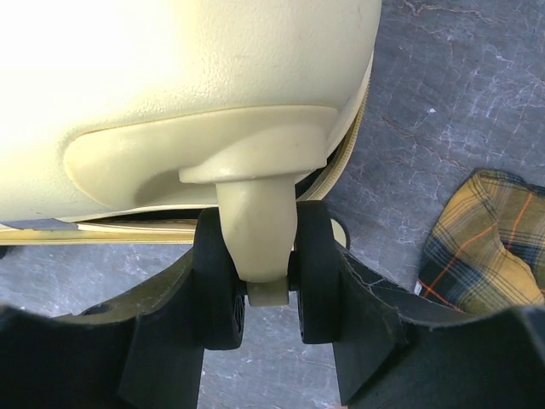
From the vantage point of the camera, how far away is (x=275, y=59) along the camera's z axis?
0.254ft

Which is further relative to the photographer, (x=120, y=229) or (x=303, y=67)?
(x=120, y=229)

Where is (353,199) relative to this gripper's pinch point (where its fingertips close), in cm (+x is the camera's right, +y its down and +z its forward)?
(7.5, -2.2, 15.1)

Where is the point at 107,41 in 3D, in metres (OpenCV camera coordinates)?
(-0.036, -0.036, 0.071)

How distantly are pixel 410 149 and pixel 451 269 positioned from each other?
0.108 metres

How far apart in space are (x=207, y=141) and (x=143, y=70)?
0.022 m

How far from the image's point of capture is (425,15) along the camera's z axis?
0.884 feet

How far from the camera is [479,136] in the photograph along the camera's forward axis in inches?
11.03

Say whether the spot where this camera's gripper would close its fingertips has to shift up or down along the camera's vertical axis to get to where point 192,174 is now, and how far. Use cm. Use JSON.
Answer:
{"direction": "up", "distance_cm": 2.6}

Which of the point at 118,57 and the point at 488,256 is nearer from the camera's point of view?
the point at 118,57

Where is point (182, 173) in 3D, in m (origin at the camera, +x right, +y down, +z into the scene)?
(-0.025, -0.009, 0.094)

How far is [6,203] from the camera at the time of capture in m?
0.100

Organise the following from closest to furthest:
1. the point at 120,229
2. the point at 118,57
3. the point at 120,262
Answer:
the point at 118,57 → the point at 120,229 → the point at 120,262

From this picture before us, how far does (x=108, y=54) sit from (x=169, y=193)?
47mm

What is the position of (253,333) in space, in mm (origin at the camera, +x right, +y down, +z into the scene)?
(-19, 128, 333)

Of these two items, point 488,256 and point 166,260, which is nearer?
point 488,256

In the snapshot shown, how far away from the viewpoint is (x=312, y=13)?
0.077m

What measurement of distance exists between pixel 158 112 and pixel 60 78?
22 millimetres

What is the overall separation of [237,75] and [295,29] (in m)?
0.017

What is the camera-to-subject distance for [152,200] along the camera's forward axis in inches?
4.30

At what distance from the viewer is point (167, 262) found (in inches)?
12.98

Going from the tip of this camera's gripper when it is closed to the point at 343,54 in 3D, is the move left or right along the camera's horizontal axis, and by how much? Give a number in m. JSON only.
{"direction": "right", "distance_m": 0.020}

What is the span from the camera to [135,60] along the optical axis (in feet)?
0.241

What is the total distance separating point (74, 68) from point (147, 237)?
134 mm

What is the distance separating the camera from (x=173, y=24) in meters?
0.070

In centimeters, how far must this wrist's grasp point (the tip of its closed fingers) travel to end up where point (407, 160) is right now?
19.3

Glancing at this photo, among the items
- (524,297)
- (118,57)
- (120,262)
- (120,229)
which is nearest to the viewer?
(118,57)
